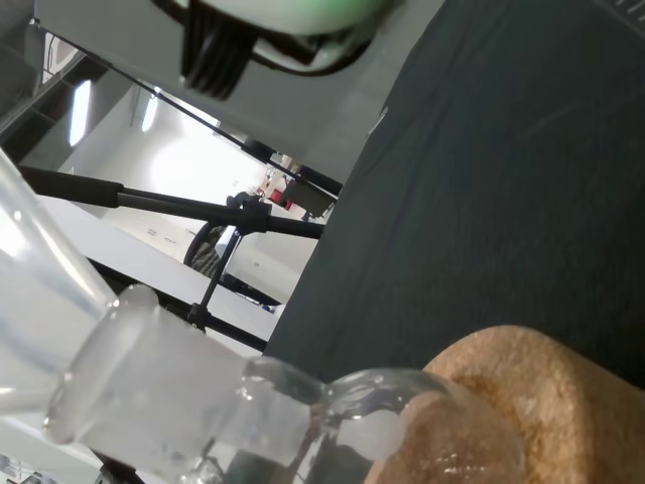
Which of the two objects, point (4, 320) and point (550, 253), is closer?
point (4, 320)

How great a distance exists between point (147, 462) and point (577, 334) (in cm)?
10.1

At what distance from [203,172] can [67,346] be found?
17.187 ft

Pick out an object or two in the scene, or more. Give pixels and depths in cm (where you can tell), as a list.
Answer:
- funnel stem (131,373): 8.8 cm
- cloth (505,182): 24.1 cm
- cork ring (524,402)

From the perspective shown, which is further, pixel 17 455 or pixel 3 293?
pixel 17 455

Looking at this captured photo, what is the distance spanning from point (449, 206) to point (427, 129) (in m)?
0.157

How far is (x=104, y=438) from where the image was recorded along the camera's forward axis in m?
0.089

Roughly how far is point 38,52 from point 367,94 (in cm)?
415.8

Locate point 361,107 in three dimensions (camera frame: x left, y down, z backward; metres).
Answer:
(-0.092, -0.345, -1.564)

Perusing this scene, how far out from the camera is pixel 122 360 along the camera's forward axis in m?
0.088

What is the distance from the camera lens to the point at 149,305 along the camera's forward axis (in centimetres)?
9.5

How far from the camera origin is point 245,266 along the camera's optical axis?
7.549ft

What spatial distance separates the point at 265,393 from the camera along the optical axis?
0.097 meters

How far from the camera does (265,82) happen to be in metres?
1.595

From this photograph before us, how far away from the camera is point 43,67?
4952mm

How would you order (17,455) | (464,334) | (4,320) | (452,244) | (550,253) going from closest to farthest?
(4,320) → (550,253) → (464,334) → (452,244) → (17,455)

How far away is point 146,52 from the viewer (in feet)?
5.044

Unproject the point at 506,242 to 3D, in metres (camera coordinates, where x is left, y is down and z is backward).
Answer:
(-0.062, 0.000, -0.210)
